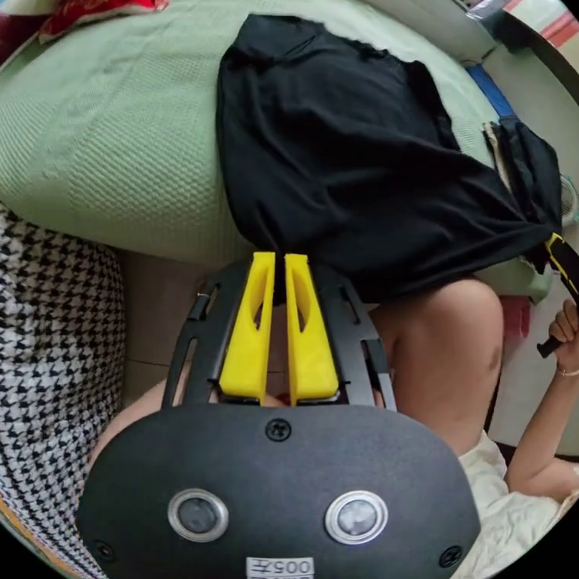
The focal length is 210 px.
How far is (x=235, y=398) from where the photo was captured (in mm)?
65

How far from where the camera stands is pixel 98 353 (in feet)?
1.193

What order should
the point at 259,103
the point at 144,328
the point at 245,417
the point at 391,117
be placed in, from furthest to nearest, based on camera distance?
the point at 144,328 → the point at 391,117 → the point at 259,103 → the point at 245,417

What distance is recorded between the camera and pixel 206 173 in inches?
7.89

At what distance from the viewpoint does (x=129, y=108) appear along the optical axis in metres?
0.160

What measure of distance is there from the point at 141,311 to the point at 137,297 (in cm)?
4.3

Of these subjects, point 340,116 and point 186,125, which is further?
point 340,116

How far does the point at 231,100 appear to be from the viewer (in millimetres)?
197

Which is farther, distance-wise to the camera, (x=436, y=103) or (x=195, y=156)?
(x=436, y=103)

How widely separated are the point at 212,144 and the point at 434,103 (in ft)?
1.568

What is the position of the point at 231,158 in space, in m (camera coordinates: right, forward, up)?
(-0.063, 0.202, 0.143)

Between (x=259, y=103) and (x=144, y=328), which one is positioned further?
(x=144, y=328)

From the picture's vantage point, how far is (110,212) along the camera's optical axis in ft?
0.610

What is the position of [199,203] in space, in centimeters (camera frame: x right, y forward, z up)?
(-9.9, 21.1, 9.3)

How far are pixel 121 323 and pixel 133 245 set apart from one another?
392 mm

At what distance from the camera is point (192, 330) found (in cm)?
7.8

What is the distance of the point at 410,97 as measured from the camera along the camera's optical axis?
290 mm

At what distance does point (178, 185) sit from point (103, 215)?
105 millimetres

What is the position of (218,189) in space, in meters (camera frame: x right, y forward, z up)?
(-0.077, 0.210, 0.108)

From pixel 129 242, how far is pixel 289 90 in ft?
0.987

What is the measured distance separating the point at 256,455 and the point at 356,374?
4.1cm

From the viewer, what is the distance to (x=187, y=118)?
18.7 cm

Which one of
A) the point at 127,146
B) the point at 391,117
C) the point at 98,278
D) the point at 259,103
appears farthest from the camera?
the point at 98,278
